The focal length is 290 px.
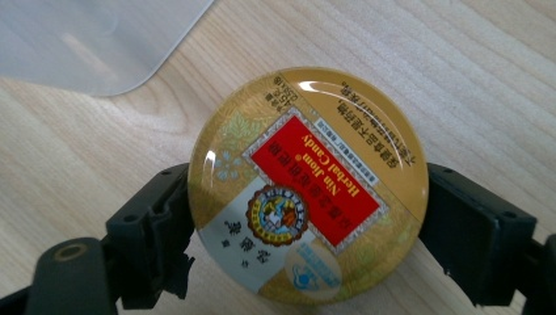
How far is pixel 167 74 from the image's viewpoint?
107mm

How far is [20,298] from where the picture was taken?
5.5 centimetres

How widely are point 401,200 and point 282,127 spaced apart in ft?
0.129

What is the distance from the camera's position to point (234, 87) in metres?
0.106

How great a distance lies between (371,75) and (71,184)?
122mm

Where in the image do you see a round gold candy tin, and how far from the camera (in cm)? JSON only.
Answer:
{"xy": [308, 190], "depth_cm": 8.3}

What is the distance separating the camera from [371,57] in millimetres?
103

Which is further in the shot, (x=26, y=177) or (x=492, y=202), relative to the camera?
(x=26, y=177)

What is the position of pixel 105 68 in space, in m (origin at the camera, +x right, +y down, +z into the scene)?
(-0.066, -0.034, 0.108)

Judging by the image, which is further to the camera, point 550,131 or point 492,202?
point 550,131

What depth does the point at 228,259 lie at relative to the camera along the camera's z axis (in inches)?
3.36

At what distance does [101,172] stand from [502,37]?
0.514ft

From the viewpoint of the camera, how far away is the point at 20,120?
11.2 centimetres

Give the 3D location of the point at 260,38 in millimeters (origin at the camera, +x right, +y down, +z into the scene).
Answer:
(-6, -44, 105)

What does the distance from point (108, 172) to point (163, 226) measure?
59mm

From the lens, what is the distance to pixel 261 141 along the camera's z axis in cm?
8.4

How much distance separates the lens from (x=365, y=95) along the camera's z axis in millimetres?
81
